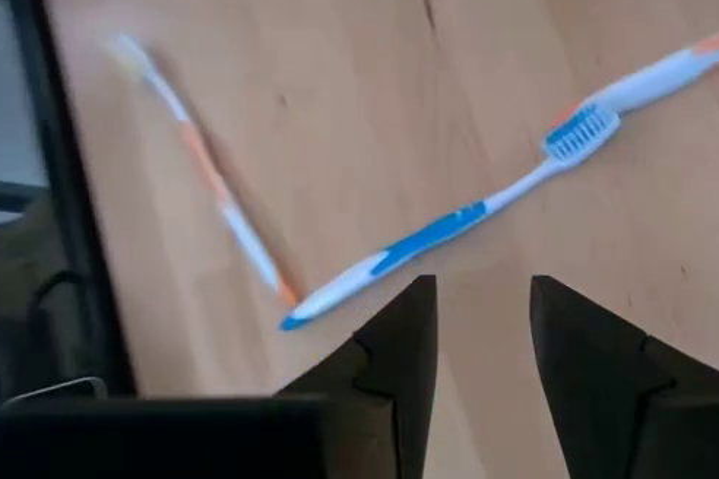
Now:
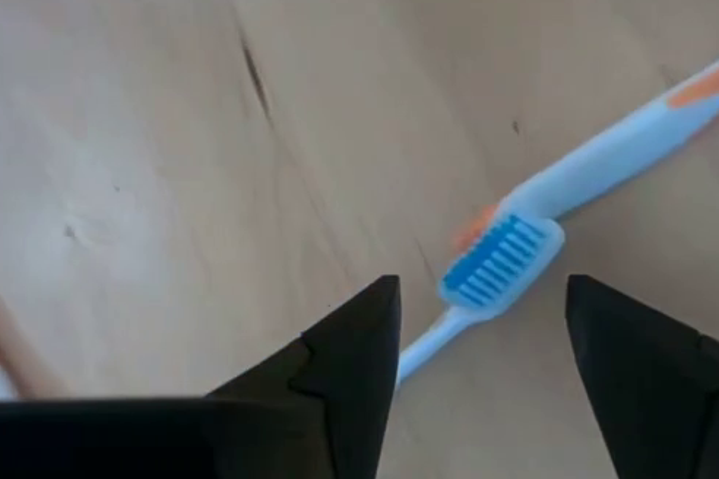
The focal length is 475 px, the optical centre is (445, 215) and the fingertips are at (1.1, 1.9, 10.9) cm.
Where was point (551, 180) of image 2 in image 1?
[616, 90]
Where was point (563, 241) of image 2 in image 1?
[619, 126]
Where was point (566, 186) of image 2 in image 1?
[625, 95]
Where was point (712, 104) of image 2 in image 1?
[718, 55]
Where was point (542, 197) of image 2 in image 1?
[610, 99]
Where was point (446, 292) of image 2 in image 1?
[546, 146]
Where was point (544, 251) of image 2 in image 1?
[608, 128]
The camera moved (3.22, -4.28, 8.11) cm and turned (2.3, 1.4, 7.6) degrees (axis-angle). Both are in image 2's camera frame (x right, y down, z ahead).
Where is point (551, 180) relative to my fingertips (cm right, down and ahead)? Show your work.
Same point in image 1: (616, 90)
Lens distortion: small
Without the rotation = (616, 90) rotated by (-2.3, -1.4, -7.6) degrees = (585, 91)
Disparity in y = 91 - 180 = -89 px
Pixels from centre = 91 - 215 = -124 px
Depth = (focal length * move down - pixels from centre * move ahead) / disparity = (475 * (-4.28) - (-124) * 8.11) / (-89) = (-2033 - (-1005.64)) / (-89) = -1027.36 / (-89) = 11.5 cm
Right of the camera = (x - centre x) * depth / focal length = (551 - 445) * 11.5 / 475 = 2.6 cm
Down from the camera = (y - centre y) * depth / focal length = (180 - 215) * 11.5 / 475 = -0.8 cm
From the fingertips = (right, down, depth) - fingertips = (2.6, -0.8, 11.5) - (1.1, 1.9, 10.9) = (1.5, -2.7, 0.6) cm
If I closed now, would that point be between the fingertips? no
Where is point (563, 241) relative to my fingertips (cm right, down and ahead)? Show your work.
Same point in image 1: (619, 126)
Lens distortion: small
Without the rotation = (619, 126) rotated by (-2.3, -1.4, -7.6) degrees = (593, 125)
Disparity in y = 125 - 241 = -116 px
Pixels from centre = 125 - 215 = -90 px
Depth = (focal length * move down - pixels from centre * move ahead) / disparity = (475 * (-4.28) - (-90) * 8.11) / (-116) = (-2033 - (-729.9)) / (-116) = -1303.1 / (-116) = 11.2 cm
Right of the camera = (x - centre x) * depth / focal length = (563 - 445) * 11.2 / 475 = 2.8 cm
Down from the camera = (y - centre y) * depth / focal length = (241 - 215) * 11.2 / 475 = 0.6 cm
From the fingertips = (right, down, depth) - fingertips = (2.8, 0.6, 11.2) - (1.1, 1.9, 10.9) = (1.7, -1.3, 0.3) cm
If I closed now, would that point be between the fingertips? maybe
